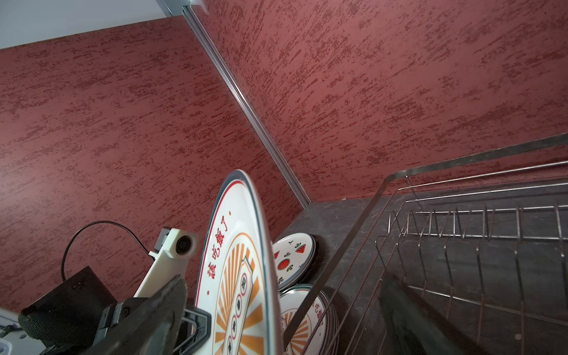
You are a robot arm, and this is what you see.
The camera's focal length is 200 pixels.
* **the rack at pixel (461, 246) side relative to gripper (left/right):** right
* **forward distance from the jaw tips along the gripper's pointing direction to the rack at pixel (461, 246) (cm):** 17.9
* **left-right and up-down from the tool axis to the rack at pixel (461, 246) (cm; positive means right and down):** (30.3, 16.4)
